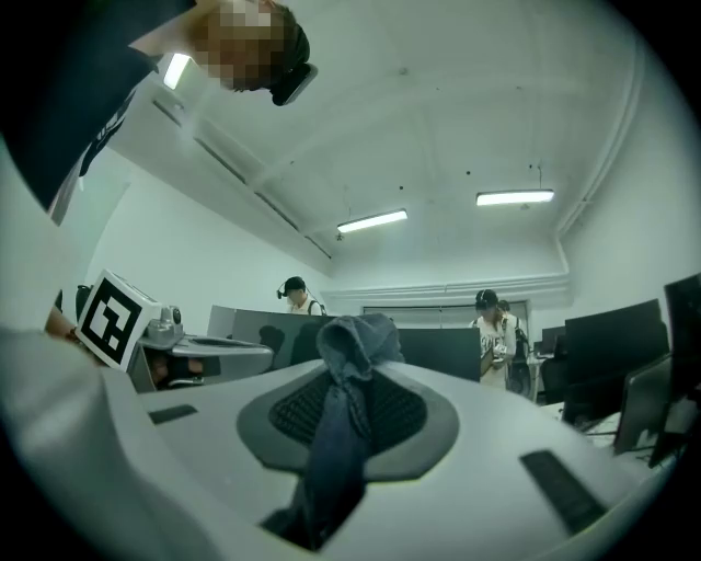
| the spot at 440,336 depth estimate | 0.53 m. |
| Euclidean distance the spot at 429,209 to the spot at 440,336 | 2.82 m. |
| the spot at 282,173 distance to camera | 2.47 m. |
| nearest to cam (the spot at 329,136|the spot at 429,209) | The spot at 329,136. |
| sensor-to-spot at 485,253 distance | 2.53 m. |
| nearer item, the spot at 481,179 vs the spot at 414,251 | The spot at 481,179. |
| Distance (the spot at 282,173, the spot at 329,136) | 1.19 m. |
